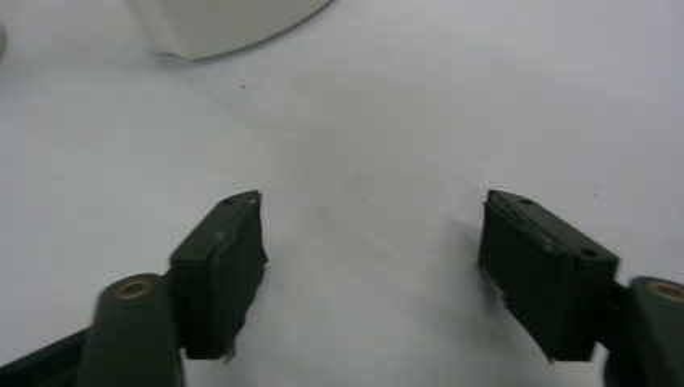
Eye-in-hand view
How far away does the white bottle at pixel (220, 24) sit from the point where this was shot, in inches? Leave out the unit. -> 6.2
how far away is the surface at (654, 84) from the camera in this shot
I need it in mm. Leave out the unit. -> 137
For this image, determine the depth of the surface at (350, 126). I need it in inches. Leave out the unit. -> 5.2
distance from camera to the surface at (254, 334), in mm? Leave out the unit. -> 102
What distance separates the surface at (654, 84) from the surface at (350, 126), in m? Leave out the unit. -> 0.120
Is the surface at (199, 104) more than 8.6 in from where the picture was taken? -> nope
